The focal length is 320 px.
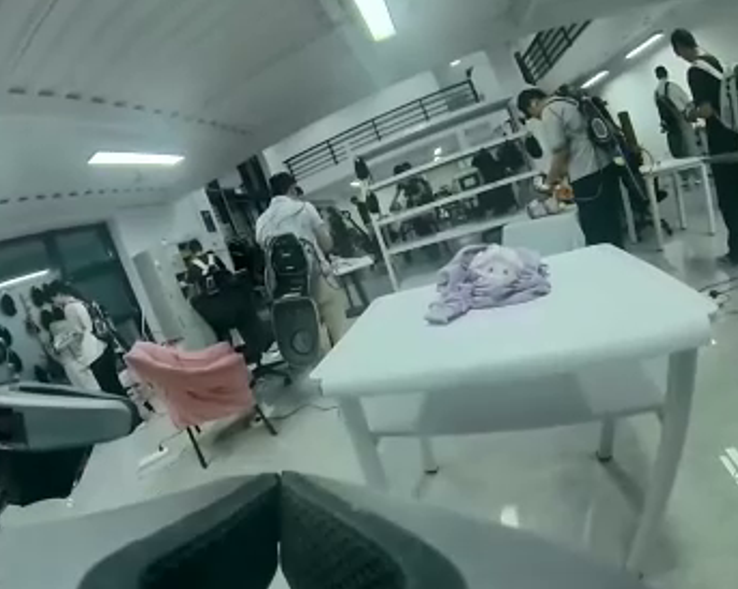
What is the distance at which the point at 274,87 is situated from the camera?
10.273 ft

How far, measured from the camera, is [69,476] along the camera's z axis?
13.9 centimetres

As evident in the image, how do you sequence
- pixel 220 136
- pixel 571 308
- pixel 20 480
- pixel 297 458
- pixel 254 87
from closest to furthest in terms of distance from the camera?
pixel 20 480 → pixel 571 308 → pixel 297 458 → pixel 254 87 → pixel 220 136

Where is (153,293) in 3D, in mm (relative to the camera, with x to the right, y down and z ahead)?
(-2968, -53, 3855)

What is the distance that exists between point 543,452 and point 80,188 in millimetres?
5023

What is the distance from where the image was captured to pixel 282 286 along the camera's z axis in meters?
2.084

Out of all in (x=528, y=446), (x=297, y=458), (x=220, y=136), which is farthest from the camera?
(x=220, y=136)

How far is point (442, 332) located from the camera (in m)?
0.722

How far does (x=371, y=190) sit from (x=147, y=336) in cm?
377.2

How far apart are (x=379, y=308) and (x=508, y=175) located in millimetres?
3253

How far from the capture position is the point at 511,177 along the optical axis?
135.12 inches

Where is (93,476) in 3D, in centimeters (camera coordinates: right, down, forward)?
(-207.6, 144.5, 169.6)

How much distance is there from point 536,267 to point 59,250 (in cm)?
498.7

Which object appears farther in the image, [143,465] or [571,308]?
[143,465]

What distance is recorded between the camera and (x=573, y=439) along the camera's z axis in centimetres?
121.5

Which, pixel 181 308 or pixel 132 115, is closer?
pixel 132 115

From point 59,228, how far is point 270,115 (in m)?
3.294

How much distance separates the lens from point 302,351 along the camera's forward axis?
2.100 metres

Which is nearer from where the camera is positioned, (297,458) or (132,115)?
(297,458)

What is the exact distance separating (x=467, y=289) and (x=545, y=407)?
32.0 cm

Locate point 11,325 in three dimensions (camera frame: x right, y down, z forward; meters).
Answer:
(-3.916, 0.286, 2.210)

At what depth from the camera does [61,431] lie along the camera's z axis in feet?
0.408

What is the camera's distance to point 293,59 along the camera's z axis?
2772mm
